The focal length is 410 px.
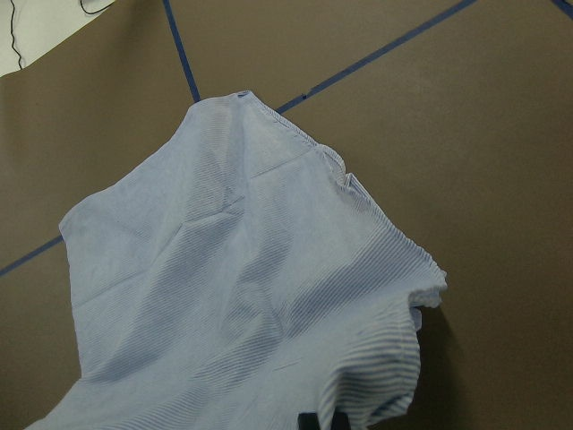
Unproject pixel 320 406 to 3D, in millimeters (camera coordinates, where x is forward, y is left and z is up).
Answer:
(171, -13, -79)

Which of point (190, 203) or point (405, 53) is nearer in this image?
point (405, 53)

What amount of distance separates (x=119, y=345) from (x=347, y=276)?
27.0 centimetres

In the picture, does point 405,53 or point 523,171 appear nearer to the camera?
point 523,171

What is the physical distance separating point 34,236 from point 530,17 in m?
0.659

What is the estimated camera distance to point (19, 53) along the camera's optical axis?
1012mm

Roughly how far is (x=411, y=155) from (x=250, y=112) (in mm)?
204

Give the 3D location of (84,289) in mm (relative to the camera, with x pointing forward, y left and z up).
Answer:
(499, 245, -92)

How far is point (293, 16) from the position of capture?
540 millimetres

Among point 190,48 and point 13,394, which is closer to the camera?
point 13,394

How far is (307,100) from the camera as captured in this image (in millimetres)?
478

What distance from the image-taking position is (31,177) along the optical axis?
0.627 metres

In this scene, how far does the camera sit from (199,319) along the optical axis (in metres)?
0.428

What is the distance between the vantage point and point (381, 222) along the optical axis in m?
0.373

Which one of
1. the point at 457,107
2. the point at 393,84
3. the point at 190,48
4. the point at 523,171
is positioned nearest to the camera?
the point at 523,171

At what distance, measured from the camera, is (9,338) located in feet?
1.711

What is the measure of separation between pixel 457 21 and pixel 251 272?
34.7 centimetres

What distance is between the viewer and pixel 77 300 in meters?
0.498

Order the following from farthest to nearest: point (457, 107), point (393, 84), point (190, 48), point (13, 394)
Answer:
point (190, 48) → point (13, 394) → point (393, 84) → point (457, 107)

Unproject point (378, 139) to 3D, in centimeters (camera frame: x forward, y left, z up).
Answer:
(42.4, -9.3, 7.6)

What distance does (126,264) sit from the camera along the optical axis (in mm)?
490

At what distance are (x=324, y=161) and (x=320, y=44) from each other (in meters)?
0.165

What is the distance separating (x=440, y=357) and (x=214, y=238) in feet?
0.831
